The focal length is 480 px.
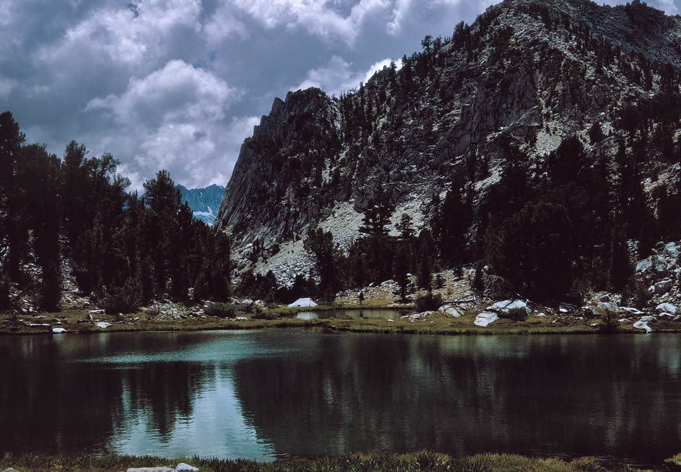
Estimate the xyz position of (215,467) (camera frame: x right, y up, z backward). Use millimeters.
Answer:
(-4518, -8336, -17266)

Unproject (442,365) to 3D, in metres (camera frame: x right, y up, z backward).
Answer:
(8.82, -11.20, -41.41)

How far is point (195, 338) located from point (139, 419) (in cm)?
4058

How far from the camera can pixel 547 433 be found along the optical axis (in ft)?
77.4

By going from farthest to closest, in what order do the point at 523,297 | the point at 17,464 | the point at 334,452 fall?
the point at 523,297 > the point at 334,452 > the point at 17,464

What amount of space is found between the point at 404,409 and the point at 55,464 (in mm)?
17694

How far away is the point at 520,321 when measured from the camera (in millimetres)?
69562

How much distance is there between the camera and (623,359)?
42.0 m

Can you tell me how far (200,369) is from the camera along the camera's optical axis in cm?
4209

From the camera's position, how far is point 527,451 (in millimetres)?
21156

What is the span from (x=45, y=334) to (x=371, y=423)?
61495 mm

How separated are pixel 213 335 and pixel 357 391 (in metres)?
43.9

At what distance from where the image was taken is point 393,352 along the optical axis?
49.9 metres

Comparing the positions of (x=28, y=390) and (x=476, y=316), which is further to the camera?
(x=476, y=316)

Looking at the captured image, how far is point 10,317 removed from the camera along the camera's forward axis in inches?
2953

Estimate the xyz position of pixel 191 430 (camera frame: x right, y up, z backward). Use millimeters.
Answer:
(-7968, -10371, -25562)

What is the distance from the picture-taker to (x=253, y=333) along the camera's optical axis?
74125 mm

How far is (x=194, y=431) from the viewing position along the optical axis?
2534 centimetres

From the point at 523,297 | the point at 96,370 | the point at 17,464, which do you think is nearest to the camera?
the point at 17,464

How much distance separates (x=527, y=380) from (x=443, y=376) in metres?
6.04

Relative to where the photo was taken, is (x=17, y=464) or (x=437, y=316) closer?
(x=17, y=464)

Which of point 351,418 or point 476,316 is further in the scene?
point 476,316

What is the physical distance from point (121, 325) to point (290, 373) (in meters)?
49.0
